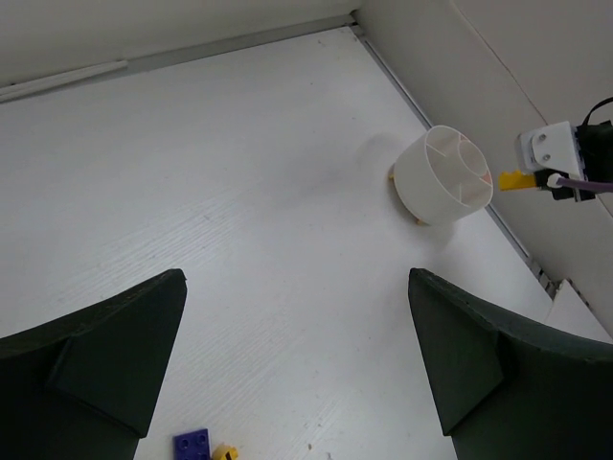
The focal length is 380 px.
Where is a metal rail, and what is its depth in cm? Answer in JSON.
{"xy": [522, 251], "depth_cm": 78.9}
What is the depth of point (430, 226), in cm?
64.5
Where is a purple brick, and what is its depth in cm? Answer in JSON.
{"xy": [192, 444], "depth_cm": 34.9}
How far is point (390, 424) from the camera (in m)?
0.47
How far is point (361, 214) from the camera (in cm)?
57.6
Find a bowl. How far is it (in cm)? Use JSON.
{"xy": [442, 175], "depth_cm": 58.1}
